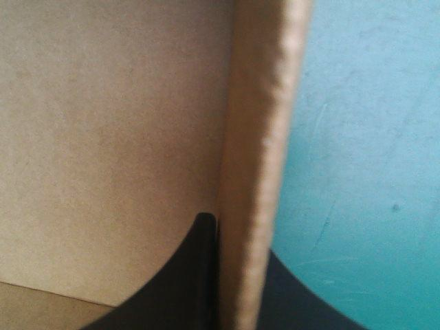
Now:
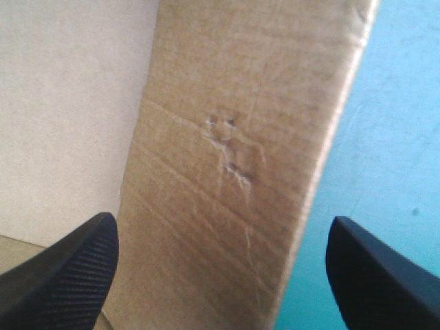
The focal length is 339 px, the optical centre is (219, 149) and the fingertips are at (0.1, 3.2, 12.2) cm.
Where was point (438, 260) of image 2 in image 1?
[424, 255]
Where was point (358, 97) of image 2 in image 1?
[322, 95]
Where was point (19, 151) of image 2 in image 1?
out of view
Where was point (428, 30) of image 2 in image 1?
[386, 20]
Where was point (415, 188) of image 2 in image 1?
[393, 182]
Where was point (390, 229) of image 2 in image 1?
[371, 227]
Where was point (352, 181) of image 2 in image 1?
[326, 182]
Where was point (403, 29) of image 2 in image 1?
[361, 22]
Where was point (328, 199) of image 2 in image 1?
[303, 202]
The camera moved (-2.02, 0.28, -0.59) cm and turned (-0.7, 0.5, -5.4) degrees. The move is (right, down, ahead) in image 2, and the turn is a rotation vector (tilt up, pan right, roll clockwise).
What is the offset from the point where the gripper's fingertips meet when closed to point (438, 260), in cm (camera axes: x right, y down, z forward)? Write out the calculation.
Match in image 1: (424, 255)
Lens distortion: small
Corrected for the turn = (424, 255) rotated by (0.7, -0.5, 5.4) degrees = (409, 268)
Shift in x = 409 - 438 = -29 px
Pixels from centre = 409 - 219 = 190 px
Depth = (focal length · move right - pixels from centre · move ahead) / shift = (339 · (-2.02) - 190 · (-0.59)) / (-29) = (-684.78 - (-112.1)) / (-29) = -572.68 / (-29) = 19.7 cm
Right of the camera = (x - centre x) · depth / focal length = (438 - 219) · 19.7 / 339 = 12.7 cm
Down from the camera = (y - centre y) · depth / focal length = (260 - 149) · 19.7 / 339 = 6.5 cm
From the fingertips = (right, down, depth) - fingertips = (12.7, 6.5, 19.7) - (0.1, 3.2, 12.2) = (12.6, 3.3, 7.5) cm
Between the fingers? no
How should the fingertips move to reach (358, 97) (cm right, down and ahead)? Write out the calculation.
Match in image 1: (322, 95)
Lens distortion: small
Corrected for the turn = (322, 95) rotated by (0.7, -0.5, 5.4) degrees = (324, 101)
Shift in x = 324 - 358 = -34 px
Pixels from centre = 324 - 219 = 105 px
Depth = (focal length · move right - pixels from centre · move ahead) / shift = (339 · (-2.02) - 105 · (-0.59)) / (-34) = (-684.78 - (-61.95)) / (-34) = -622.83 / (-34) = 18.3 cm
Right of the camera = (x - centre x) · depth / focal length = (358 - 219) · 18.3 / 339 = 7.5 cm
Down from the camera = (y - centre y) · depth / focal length = (97 - 149) · 18.3 / 339 = -2.8 cm
From the fingertips = (right, down, depth) - fingertips = (7.5, -2.8, 18.3) - (0.1, 3.2, 12.2) = (7.4, -6.0, 6.1) cm
Between the fingers? no
